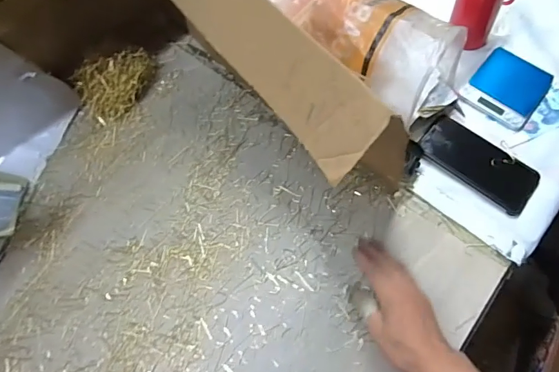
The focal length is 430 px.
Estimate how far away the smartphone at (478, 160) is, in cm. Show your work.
Edge pixels: (424, 130), (529, 199)
True size across the view ≈ 17.8 cm
Size in the image = √((529 − 424)² + (199 − 130)²) = 126 px
Depth = focal length × true size / size in the image = 430 × 17.8 / 126 = 60.7 cm
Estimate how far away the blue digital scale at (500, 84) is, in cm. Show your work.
Edge pixels: (476, 70), (538, 107)
True size across the view ≈ 11.2 cm
Size in the image = √((538 − 476)² + (107 − 70)²) = 72 px
Depth = focal length × true size / size in the image = 430 × 11.2 / 72 = 66.9 cm
